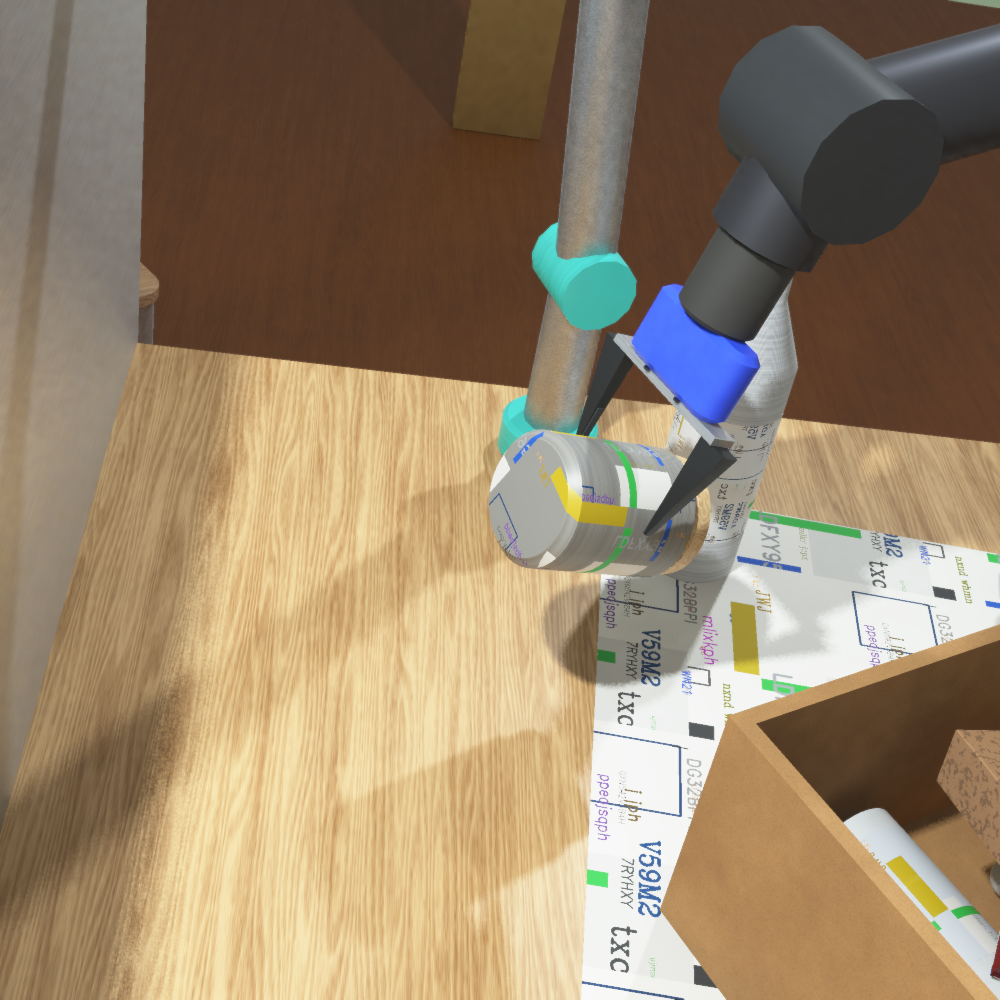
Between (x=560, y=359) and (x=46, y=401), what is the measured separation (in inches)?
17.61

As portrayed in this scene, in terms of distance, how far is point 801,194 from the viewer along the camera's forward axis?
0.84 meters

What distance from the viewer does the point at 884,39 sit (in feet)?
16.25

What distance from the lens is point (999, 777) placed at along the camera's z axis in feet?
2.86

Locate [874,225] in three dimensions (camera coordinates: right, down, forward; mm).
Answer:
(209, -153, 876)

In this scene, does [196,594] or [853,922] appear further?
[196,594]

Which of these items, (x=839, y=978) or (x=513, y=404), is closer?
(x=839, y=978)

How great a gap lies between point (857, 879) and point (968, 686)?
21.9 cm

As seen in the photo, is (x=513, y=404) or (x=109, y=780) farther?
(x=513, y=404)

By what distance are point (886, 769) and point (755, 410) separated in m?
0.28

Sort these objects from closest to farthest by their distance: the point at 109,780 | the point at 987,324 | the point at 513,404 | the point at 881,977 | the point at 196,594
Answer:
the point at 881,977 < the point at 109,780 < the point at 196,594 < the point at 513,404 < the point at 987,324

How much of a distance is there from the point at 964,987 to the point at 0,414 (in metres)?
0.55

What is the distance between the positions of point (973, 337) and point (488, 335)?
1.13 metres

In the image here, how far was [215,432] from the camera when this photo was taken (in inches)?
49.90

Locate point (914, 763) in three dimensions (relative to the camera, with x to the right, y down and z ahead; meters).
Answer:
(0.262, 0.167, 0.992)

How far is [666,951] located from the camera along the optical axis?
3.067 feet

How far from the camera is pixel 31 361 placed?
0.86 metres

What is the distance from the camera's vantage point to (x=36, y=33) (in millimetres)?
778

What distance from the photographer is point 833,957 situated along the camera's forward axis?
819 mm

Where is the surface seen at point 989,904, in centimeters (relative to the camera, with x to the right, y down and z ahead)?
(31.2, 25.8, 100.1)

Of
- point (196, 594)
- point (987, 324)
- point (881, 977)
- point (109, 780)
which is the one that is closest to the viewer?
point (881, 977)

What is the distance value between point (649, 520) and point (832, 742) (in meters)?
0.17

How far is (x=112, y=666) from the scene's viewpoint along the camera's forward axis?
104.5 centimetres
